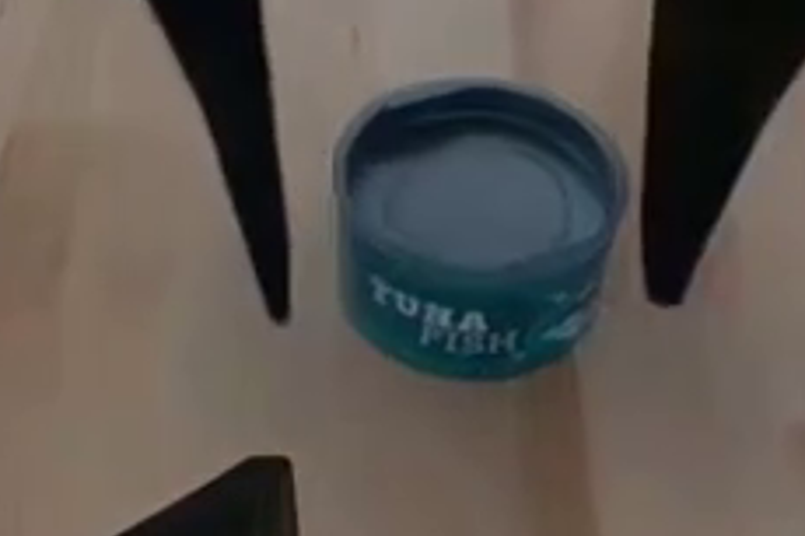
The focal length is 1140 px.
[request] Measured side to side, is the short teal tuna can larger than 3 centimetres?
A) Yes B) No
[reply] A) Yes
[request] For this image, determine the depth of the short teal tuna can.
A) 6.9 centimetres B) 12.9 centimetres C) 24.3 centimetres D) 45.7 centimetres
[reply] C) 24.3 centimetres
